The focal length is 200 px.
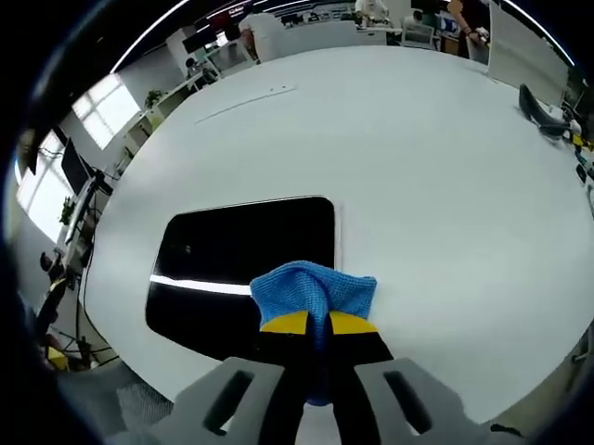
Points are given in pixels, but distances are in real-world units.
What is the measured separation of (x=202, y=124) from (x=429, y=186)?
0.475 meters

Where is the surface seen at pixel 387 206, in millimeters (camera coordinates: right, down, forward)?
(72, -17, 164)

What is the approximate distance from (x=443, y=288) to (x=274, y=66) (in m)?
0.808

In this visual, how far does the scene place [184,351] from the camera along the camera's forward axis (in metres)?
0.133

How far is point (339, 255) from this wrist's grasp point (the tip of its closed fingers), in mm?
41

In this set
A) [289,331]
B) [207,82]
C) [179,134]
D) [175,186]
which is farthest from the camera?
[207,82]

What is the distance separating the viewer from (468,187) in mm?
153

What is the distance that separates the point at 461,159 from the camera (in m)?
0.171

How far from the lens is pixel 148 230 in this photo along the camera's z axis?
0.765ft

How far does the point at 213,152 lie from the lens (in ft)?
0.929

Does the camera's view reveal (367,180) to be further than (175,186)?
No

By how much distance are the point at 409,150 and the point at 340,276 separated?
0.177m

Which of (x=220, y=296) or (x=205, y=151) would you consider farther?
(x=205, y=151)

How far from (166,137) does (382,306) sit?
65.3cm

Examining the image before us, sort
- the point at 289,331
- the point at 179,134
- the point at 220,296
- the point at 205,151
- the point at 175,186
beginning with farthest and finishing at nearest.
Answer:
the point at 179,134, the point at 205,151, the point at 175,186, the point at 220,296, the point at 289,331

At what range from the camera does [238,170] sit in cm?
23.7

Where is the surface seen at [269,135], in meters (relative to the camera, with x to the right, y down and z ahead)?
(-0.055, -0.133, 0.263)

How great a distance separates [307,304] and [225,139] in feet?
1.005

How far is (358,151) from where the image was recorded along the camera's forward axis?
20.6cm

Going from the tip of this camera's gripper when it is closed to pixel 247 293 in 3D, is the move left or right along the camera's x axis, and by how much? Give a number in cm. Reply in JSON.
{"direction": "left", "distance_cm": 6.0}

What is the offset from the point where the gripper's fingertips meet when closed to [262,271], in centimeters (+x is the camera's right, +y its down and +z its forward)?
(-4.8, -1.8, 2.7)

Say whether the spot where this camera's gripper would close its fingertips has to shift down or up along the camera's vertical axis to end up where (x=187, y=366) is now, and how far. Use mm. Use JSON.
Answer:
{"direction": "down", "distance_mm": 82}

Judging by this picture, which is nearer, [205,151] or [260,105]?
[205,151]

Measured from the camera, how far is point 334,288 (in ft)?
0.340

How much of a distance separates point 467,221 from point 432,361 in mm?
126

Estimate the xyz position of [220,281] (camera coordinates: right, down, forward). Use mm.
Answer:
(-78, 50, 159)
